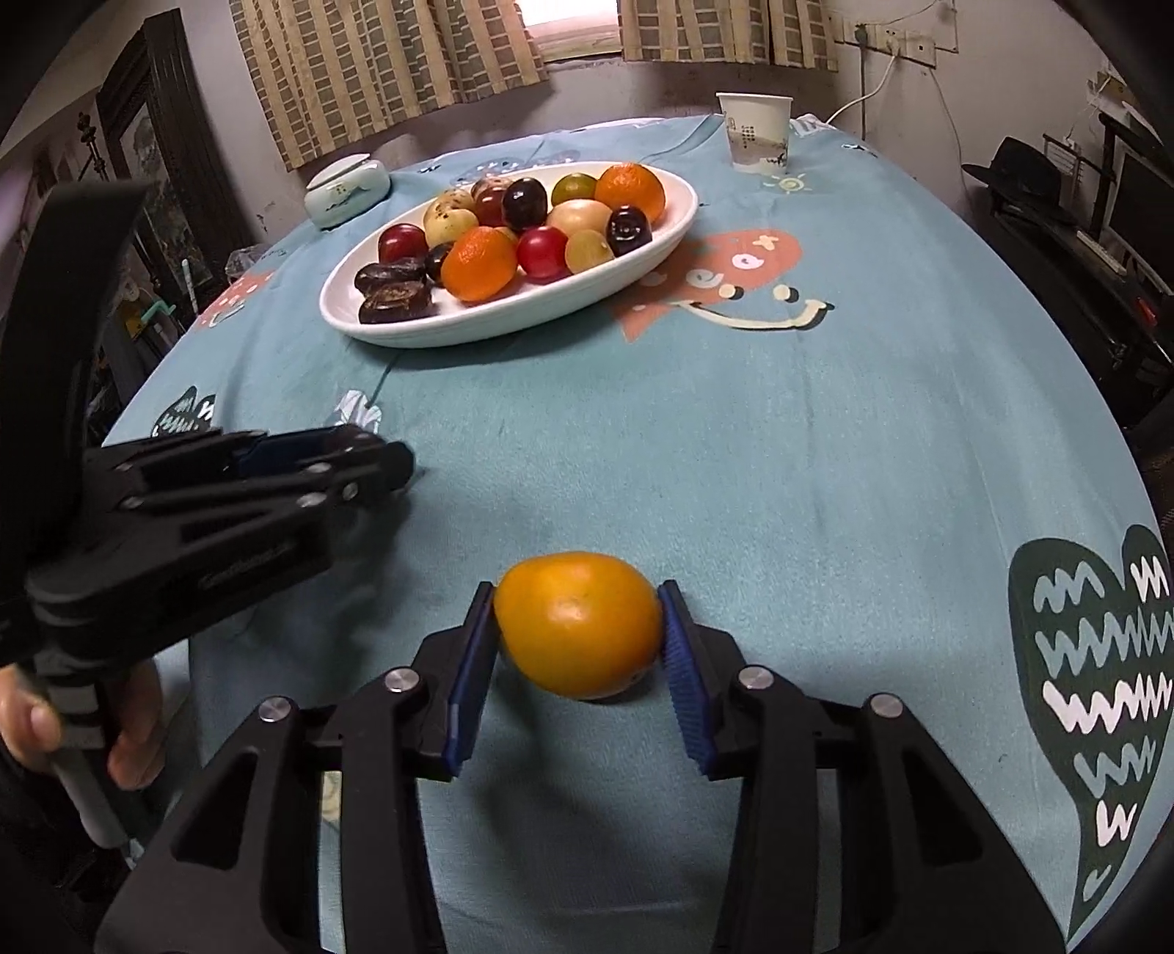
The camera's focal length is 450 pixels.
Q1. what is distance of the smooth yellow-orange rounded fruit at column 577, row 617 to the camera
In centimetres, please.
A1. 9.3 cm

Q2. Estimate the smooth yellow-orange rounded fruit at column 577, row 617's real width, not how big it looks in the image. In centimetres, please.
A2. 3.8 cm

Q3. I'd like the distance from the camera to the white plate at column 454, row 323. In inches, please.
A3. 7.2 in

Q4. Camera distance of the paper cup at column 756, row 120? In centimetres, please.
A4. 28.2 cm

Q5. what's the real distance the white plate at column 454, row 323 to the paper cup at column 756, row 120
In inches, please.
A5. 13.4 in

